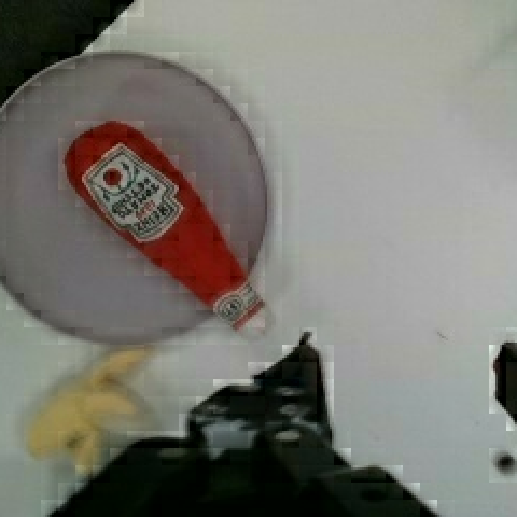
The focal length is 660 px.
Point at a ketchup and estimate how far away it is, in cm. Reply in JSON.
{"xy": [160, 220], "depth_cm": 49.5}
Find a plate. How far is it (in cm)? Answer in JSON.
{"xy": [33, 253], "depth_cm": 54.1}
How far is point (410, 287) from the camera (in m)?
0.562
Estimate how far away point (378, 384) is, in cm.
55.5
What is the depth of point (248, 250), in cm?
54.2
